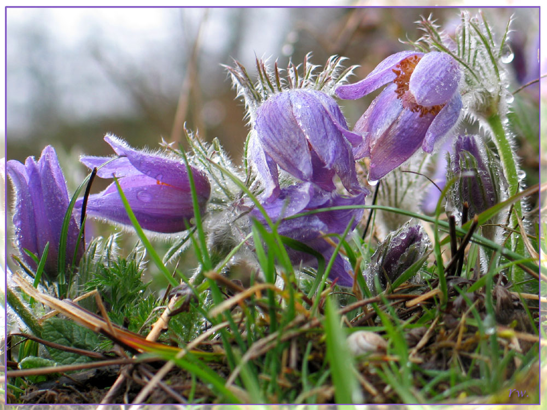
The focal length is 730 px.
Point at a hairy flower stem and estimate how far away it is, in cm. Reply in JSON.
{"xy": [511, 181], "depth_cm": 25.0}
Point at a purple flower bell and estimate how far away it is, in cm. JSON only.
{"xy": [42, 211], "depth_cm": 23.4}
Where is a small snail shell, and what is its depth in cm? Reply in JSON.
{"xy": [366, 343], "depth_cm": 17.7}
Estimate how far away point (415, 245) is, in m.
0.23
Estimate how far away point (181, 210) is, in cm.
23.5
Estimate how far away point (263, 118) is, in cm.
22.5
